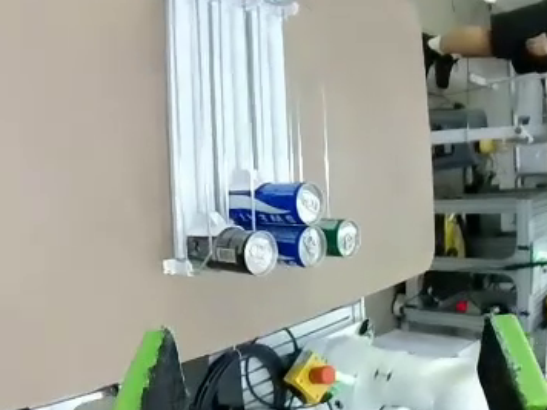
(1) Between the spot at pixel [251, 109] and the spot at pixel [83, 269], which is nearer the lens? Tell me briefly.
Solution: Should be the spot at pixel [83, 269].
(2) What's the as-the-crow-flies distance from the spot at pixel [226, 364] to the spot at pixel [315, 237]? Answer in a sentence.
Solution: The distance is about 0.376 metres.
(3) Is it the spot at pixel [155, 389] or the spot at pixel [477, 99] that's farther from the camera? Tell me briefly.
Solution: Looks like the spot at pixel [477, 99].
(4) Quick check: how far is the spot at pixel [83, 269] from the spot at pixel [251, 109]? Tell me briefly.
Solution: roughly 0.330 metres
